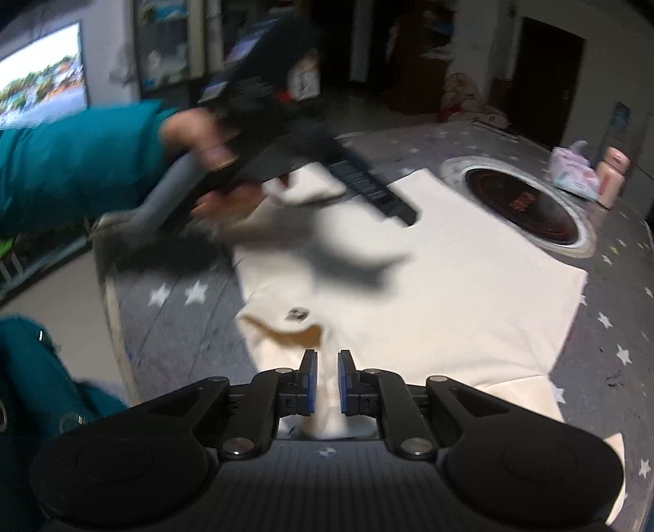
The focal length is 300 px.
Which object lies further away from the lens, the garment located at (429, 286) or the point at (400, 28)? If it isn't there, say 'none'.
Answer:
The point at (400, 28)
